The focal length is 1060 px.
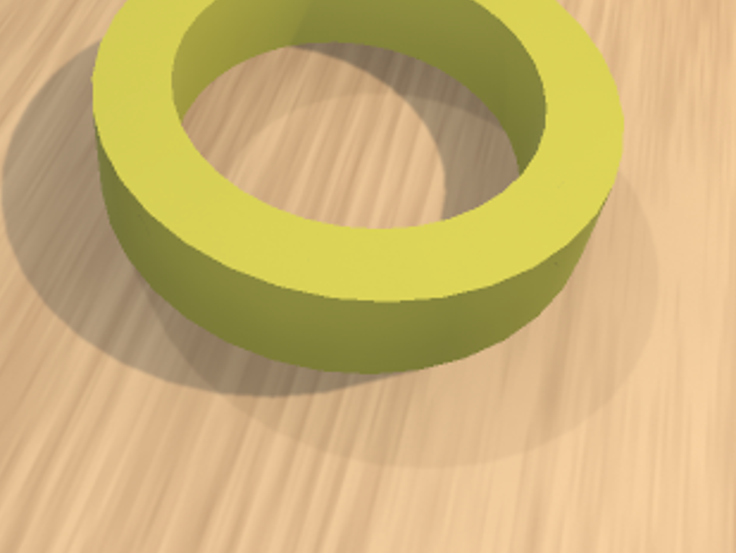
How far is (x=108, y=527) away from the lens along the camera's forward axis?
6.98 inches

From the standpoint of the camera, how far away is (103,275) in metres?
0.20

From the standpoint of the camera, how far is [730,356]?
0.698ft

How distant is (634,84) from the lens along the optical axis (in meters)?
0.26

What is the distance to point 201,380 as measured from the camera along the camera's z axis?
0.640ft

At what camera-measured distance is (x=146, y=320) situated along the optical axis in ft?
0.66

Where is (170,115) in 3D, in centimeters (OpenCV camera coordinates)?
(-3.8, -3.1, 20.0)

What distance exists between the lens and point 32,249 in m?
0.21

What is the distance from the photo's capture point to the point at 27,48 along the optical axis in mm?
239

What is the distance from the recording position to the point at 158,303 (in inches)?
8.00
